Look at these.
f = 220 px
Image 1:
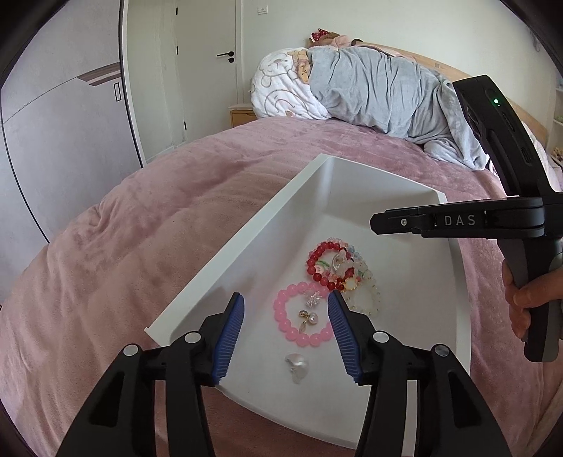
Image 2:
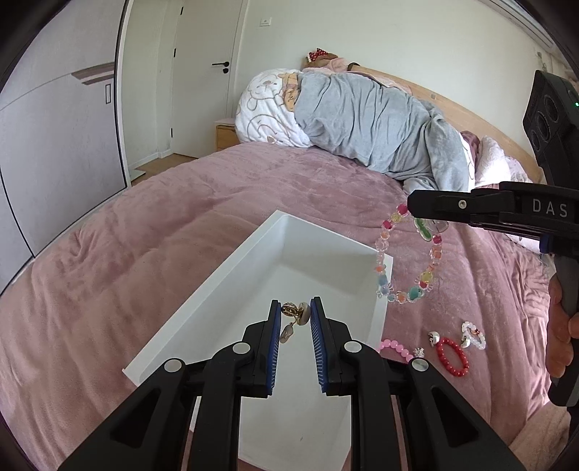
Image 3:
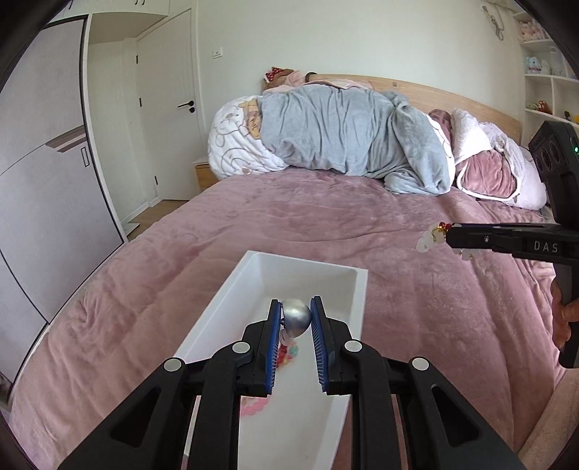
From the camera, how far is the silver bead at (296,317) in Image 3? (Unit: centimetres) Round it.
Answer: Maybe 11 cm.
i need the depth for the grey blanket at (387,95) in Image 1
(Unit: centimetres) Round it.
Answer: Its depth is about 67 cm.
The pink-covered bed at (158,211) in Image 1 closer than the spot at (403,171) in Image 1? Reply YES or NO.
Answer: YES
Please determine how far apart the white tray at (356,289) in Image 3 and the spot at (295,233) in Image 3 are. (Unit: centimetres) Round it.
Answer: roughly 32 cm
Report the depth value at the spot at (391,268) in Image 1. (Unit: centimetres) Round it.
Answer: Looks like 26 cm.
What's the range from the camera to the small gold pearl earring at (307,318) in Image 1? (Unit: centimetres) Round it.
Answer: The camera is 21 cm from the small gold pearl earring at (307,318) in Image 1.
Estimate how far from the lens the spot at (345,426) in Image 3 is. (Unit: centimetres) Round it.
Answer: Around 20 cm.
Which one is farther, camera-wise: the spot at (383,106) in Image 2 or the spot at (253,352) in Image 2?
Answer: Probably the spot at (383,106) in Image 2.
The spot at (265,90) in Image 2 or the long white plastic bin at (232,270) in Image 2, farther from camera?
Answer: The more distant is the spot at (265,90) in Image 2.
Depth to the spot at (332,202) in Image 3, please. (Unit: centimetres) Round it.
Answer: Approximately 72 cm.
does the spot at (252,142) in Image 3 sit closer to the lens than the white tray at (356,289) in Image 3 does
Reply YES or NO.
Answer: NO
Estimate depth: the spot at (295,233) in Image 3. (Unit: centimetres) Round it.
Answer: That's 57 cm.
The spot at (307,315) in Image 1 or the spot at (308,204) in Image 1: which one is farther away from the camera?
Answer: The spot at (308,204) in Image 1, by depth.
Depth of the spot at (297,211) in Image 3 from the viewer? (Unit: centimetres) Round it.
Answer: It's 66 cm away.
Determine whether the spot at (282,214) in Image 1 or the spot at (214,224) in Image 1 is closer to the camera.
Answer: I'd say the spot at (282,214) in Image 1.
